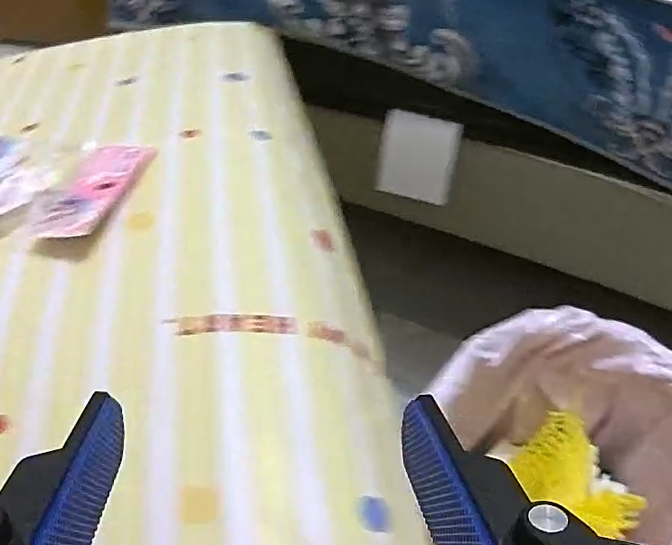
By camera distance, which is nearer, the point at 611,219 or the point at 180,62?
the point at 180,62

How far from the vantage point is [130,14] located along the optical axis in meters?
0.608

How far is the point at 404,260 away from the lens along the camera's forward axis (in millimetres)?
863

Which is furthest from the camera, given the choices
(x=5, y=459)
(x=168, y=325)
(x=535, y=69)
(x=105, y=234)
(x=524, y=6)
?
(x=535, y=69)

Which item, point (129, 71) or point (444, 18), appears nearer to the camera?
point (129, 71)

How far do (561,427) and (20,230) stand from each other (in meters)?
0.451

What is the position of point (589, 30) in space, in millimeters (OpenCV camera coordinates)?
(232, -212, 429)

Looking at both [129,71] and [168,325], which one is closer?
[168,325]

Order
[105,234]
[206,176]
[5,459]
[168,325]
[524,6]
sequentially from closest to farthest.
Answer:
[5,459] → [168,325] → [105,234] → [206,176] → [524,6]

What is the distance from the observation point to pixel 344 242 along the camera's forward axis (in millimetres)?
345

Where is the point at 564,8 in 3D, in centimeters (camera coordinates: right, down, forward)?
(20.9, -22.9, 42.5)

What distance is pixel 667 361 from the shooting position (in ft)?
1.364

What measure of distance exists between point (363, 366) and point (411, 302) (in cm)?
56.2

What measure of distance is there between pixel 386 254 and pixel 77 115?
58.4 cm

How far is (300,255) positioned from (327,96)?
15.68 inches

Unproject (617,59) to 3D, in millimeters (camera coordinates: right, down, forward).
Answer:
(261, -190, 436)

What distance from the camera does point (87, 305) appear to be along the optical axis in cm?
23.8

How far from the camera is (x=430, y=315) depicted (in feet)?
2.601

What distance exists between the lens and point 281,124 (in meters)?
0.378

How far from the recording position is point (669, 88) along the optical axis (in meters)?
0.429

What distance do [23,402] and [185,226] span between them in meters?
0.121

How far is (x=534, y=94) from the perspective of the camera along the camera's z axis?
50.0 cm

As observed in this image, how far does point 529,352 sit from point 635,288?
29.9cm
